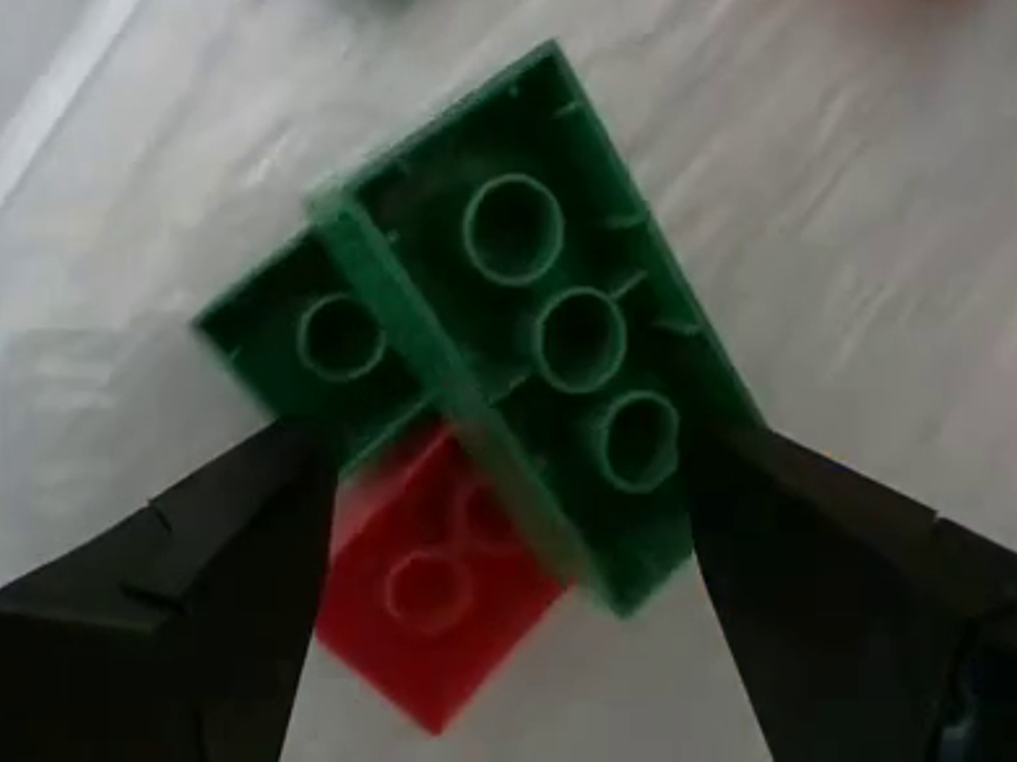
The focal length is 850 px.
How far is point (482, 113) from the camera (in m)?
0.10
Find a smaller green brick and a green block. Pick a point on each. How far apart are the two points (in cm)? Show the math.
Smaller green brick: pixel (292, 334), depth: about 11.7 cm
Green block: pixel (490, 232), depth: about 10.5 cm
Difference in the image plane: about 2.9 cm
Depth difference = 11.7 - 10.5 = 1.2 cm
Straight-line distance = sqrt(difference in the image plane^2 + depth difference^2) = sqrt(2.9^2 + 1.2^2) = 3.1 cm
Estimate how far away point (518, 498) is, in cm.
11.2
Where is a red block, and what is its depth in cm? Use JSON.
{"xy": [443, 591], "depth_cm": 12.5}
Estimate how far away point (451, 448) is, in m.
0.12
